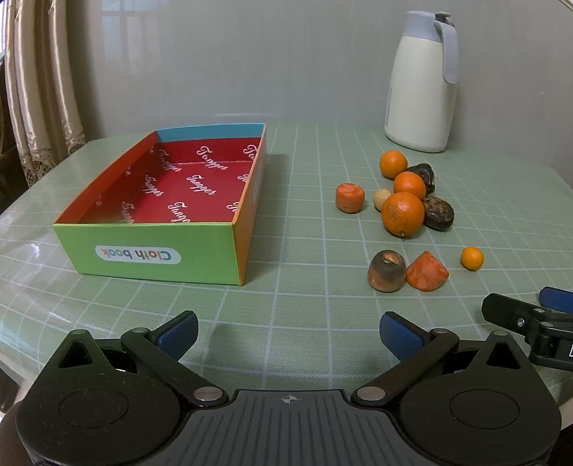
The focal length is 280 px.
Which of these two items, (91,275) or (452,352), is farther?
(91,275)

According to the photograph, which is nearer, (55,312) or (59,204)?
(55,312)

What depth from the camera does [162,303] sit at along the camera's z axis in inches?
7.28

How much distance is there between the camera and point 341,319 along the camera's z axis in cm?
18.0

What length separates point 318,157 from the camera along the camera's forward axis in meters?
0.406

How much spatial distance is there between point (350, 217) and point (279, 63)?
409 millimetres

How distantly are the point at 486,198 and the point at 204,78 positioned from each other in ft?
1.940

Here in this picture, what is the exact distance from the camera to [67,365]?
0.199 ft

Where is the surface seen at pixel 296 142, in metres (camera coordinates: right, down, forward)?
(0.016, -0.154, 0.457)

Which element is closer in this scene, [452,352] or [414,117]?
[452,352]

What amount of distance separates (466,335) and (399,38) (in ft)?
1.828

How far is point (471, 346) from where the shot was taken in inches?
3.04

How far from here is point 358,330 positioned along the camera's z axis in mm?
172

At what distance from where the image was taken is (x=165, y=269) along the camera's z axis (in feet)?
0.631

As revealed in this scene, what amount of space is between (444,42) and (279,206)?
0.364 metres

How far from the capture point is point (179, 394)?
58 mm

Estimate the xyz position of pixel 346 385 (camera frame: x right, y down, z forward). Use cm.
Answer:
(3.5, 8.8, 14.0)

